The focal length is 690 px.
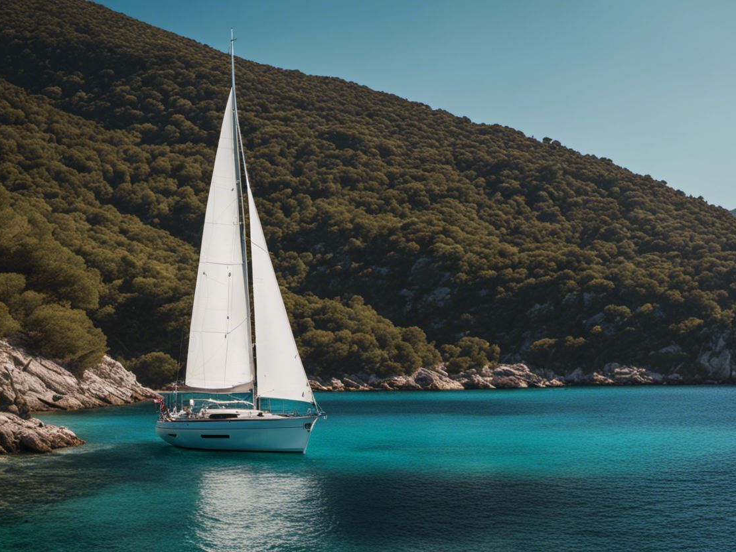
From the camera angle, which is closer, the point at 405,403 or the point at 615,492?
the point at 615,492

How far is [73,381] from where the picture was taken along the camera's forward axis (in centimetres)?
5979

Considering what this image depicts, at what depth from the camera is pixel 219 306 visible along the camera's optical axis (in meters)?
34.8

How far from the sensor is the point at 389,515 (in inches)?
933

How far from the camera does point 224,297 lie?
34763mm

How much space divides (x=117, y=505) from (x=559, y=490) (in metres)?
17.0

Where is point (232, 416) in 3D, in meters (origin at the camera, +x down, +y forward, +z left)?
(7.19, 35.29, 6.93)

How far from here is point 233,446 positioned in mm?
35103

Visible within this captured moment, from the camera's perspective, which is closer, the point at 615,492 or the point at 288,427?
the point at 615,492

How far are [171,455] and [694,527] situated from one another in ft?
81.5

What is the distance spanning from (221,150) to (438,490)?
19234mm

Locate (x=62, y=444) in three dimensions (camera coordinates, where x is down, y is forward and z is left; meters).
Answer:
(9.07, 37.11, 16.39)

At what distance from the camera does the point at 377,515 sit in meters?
23.7

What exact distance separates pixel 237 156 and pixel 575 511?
2239 cm

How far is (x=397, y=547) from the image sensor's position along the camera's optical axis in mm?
20039

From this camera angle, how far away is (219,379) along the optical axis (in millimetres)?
34515

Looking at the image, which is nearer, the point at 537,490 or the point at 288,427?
the point at 537,490

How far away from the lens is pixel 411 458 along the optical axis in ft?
118

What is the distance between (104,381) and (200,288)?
121 feet

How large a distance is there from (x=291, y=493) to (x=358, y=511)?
3.81 meters

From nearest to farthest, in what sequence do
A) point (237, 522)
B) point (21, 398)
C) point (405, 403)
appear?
1. point (237, 522)
2. point (21, 398)
3. point (405, 403)

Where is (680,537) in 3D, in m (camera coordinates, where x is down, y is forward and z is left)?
(8.15, 21.32, -9.73)

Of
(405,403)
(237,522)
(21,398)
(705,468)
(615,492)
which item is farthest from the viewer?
(405,403)
